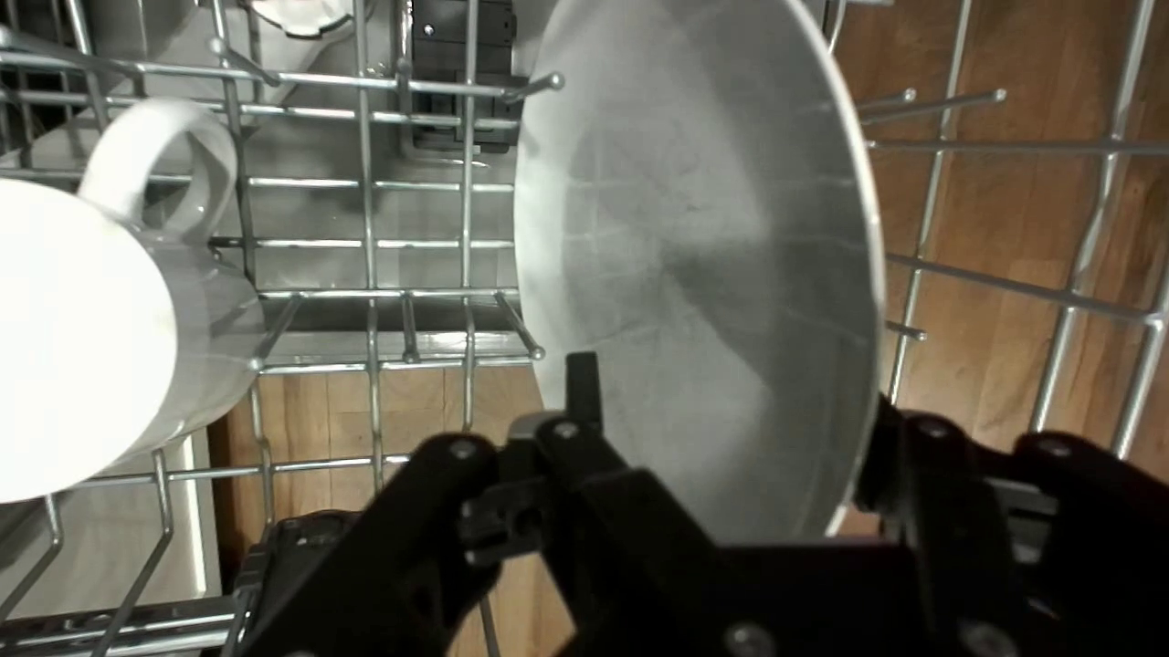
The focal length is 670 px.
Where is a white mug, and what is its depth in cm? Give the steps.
Position in the image: (131, 325)
Edges: (132, 108), (132, 455)
Size in pixels = 455 - 108 = 347 px
True size ≈ 9.8 cm
Depth = focal length × true size / size in pixels = 670 × 9.8 / 347 = 18.9 cm
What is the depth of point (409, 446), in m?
0.953
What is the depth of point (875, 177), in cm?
101.9
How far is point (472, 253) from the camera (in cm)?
31.6
